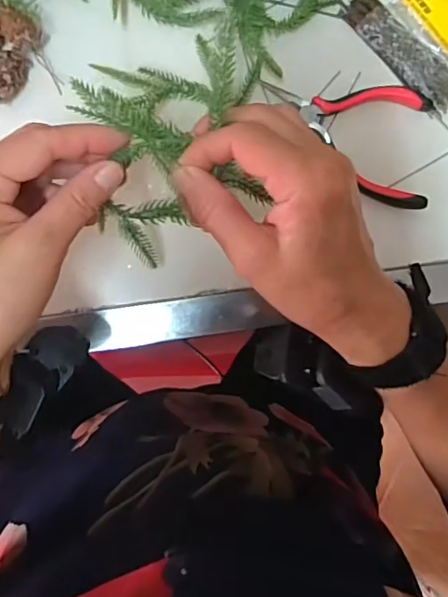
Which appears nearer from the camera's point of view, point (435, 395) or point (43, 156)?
point (43, 156)

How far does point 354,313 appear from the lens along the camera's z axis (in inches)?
10.16

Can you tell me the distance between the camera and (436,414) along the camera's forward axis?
0.301 meters

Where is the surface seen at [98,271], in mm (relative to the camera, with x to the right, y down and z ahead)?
(-91, -21, 381)

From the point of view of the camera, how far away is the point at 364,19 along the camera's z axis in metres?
0.372

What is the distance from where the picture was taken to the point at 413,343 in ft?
0.873

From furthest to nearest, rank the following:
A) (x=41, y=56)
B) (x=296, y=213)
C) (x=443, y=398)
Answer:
(x=41, y=56)
(x=443, y=398)
(x=296, y=213)

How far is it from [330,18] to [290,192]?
0.222 m

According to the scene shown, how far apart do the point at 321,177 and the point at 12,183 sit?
0.141 meters

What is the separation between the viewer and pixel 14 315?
0.246 metres

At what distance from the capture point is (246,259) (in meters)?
0.250

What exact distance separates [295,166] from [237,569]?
0.971ft

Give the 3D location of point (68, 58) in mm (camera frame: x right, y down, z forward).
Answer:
(-114, -176, 366)

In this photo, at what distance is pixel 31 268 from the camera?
0.794 feet

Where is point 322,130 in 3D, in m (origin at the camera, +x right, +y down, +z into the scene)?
(0.072, -0.124, 0.375)

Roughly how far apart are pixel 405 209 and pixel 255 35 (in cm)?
16.8

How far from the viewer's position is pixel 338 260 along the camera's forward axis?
9.47 inches

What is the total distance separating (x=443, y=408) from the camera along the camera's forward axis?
0.981 ft

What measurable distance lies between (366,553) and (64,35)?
0.420m

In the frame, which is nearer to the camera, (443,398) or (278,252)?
(278,252)

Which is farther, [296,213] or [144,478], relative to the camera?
[144,478]

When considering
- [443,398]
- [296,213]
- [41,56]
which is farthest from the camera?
[41,56]

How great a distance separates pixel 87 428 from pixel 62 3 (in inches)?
14.31
